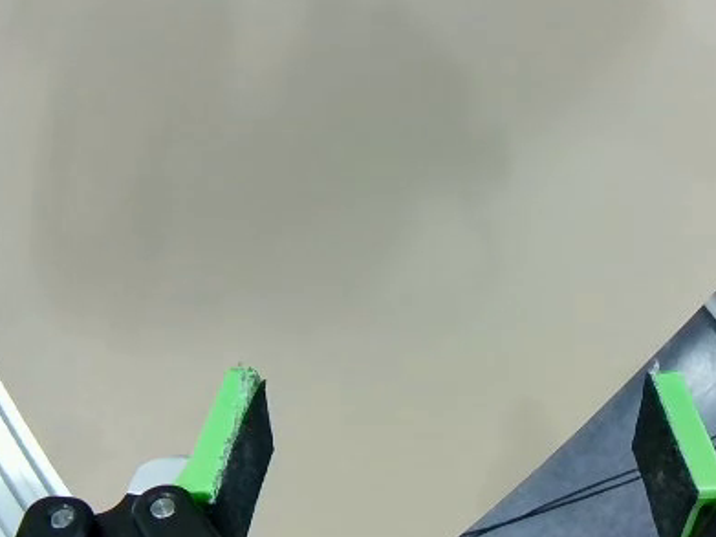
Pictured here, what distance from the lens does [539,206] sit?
1.196 ft

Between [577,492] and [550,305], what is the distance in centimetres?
97.8

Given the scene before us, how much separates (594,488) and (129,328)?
1089mm

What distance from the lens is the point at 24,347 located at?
1.134 ft

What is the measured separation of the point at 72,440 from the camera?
0.335m

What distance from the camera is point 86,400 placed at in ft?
1.115

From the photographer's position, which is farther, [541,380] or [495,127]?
[495,127]

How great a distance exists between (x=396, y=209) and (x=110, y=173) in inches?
6.63

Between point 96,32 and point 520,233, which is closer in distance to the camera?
point 520,233

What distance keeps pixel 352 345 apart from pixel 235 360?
0.205ft

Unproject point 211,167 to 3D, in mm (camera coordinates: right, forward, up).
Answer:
(-84, 369, 56)

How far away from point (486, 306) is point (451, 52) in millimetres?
157

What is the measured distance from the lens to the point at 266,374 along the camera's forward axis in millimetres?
344

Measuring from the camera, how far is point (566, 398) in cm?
34.1

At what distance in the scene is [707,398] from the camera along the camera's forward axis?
1224mm

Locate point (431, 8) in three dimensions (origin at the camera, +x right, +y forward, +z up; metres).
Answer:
(0.044, 0.393, 0.163)

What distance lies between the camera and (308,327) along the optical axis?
13.78 inches

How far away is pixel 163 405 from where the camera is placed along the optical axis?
34.0 cm

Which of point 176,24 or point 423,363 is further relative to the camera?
point 176,24

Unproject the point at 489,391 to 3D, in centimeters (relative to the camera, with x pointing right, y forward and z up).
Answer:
(6.9, 34.2, -6.6)

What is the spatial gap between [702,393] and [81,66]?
1.284 meters
